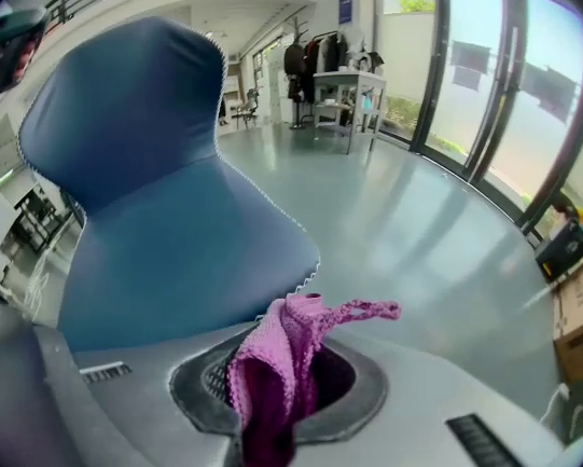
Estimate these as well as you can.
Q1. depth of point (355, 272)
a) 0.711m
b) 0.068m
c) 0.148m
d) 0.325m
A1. a)

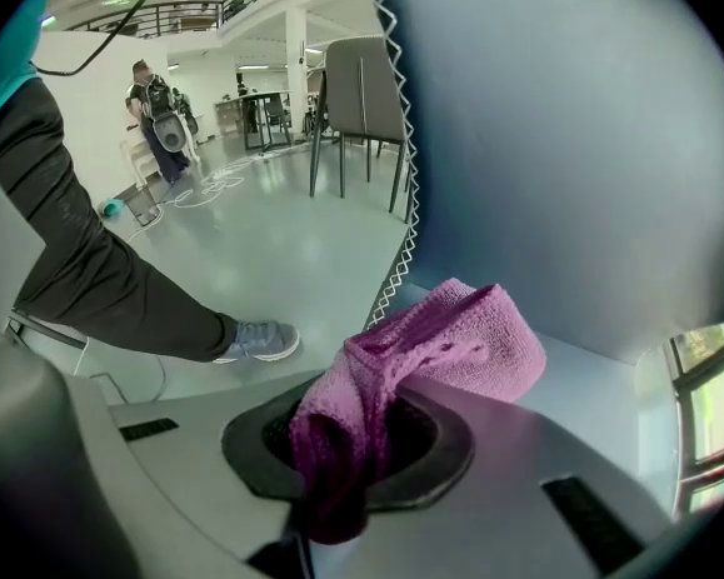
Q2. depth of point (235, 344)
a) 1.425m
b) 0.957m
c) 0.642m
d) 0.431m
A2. d)

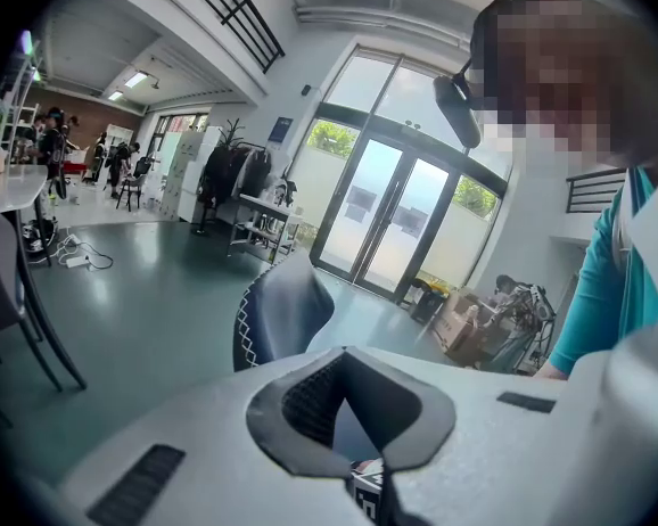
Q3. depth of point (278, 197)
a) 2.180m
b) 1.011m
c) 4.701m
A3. a)

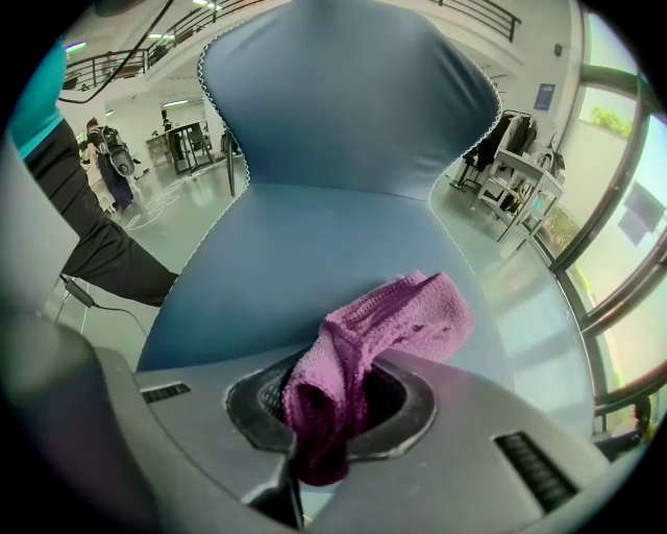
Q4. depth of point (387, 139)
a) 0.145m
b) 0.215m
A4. b)

